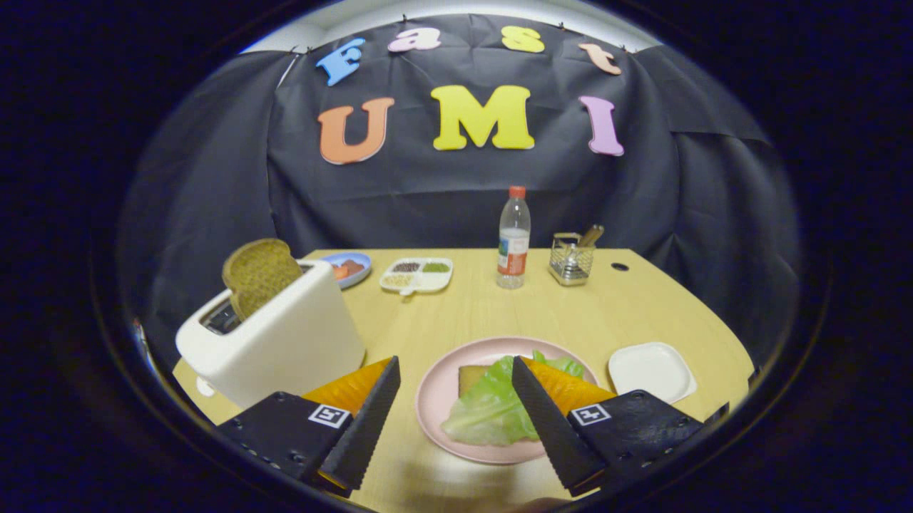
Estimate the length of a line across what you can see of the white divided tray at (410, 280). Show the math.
Real size ≈ 16.2 cm
Opposite edges: (381, 276), (451, 276)
Size in the image = 451 - 381 = 70 px
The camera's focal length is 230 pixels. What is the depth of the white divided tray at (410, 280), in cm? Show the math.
Depth = focal length × real size / size in the image = 230 × 16.2 / 70 = 53.2 cm
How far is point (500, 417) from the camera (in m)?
0.177
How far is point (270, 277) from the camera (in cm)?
17.4
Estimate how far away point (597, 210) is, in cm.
78.2
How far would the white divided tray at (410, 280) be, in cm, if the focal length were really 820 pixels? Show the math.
Depth = focal length × real size / size in the image = 820 × 16.2 / 70 = 189.8 cm
